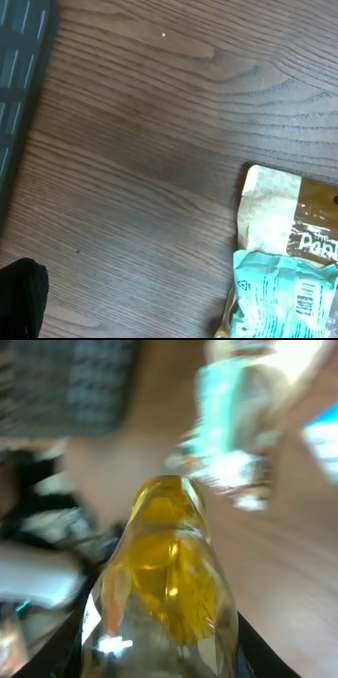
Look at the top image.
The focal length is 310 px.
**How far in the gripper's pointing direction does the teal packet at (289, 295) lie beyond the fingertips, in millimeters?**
97mm.

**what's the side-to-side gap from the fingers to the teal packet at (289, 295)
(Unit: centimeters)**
Right: 7.6cm.

